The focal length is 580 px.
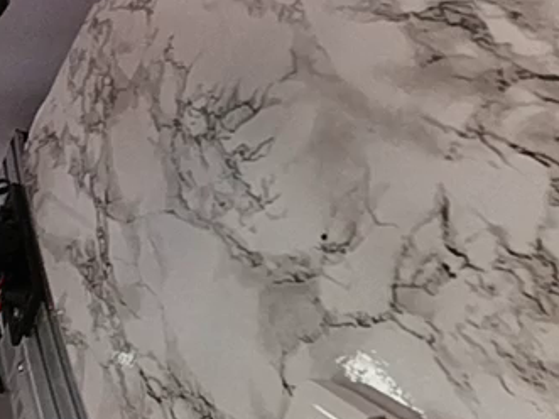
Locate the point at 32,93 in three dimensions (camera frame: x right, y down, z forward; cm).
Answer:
(-30.2, -14.5, 66.4)

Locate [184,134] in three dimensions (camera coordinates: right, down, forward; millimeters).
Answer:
(-57, -45, 345)

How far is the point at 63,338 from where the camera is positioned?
0.415 m

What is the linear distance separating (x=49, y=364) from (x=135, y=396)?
0.151 m

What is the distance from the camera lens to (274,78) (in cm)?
29.2

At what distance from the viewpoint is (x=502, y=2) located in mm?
200

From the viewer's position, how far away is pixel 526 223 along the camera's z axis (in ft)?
0.561

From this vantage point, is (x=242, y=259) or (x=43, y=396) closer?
(x=242, y=259)

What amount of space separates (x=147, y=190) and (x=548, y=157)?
256mm

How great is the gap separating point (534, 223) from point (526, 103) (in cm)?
4.3

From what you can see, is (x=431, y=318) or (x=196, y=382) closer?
(x=431, y=318)

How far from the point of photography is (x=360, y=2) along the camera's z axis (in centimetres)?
26.0

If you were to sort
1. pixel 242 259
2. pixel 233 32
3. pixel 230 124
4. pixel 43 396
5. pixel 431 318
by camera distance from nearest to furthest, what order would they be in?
1. pixel 431 318
2. pixel 242 259
3. pixel 230 124
4. pixel 233 32
5. pixel 43 396

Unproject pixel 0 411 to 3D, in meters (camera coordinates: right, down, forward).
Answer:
(-0.278, 0.188, 0.503)

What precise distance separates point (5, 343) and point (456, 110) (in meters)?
0.489

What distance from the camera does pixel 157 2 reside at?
444 mm

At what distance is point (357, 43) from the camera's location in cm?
25.3

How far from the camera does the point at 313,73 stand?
0.886 ft

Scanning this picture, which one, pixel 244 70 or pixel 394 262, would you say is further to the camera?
pixel 244 70

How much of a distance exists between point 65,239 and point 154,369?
19.5 cm

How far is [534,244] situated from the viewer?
0.548ft

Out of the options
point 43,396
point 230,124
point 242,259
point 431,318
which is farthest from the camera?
point 43,396

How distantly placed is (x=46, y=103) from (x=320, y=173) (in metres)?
0.468
